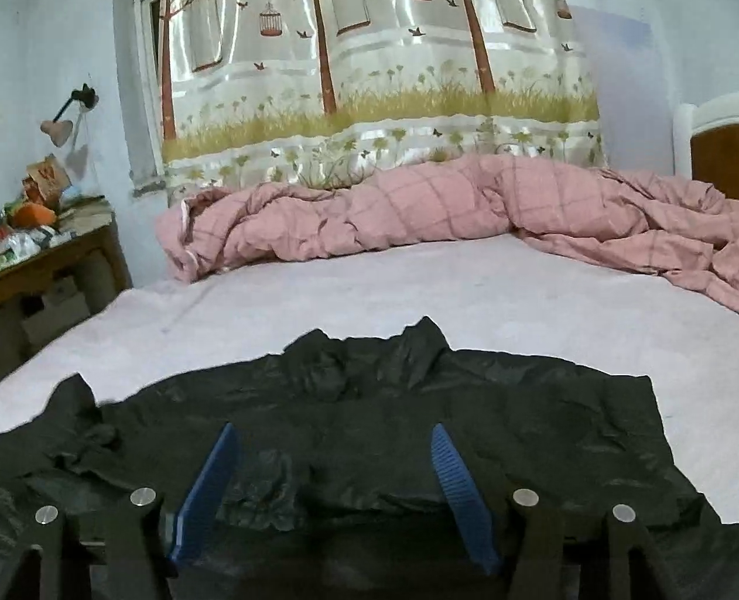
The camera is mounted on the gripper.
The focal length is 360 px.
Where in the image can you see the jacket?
(394, 463)

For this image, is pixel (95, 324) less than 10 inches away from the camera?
no

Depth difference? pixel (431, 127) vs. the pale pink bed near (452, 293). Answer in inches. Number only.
14.8

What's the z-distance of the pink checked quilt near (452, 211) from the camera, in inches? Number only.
32.7

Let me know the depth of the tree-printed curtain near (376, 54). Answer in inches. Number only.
34.9

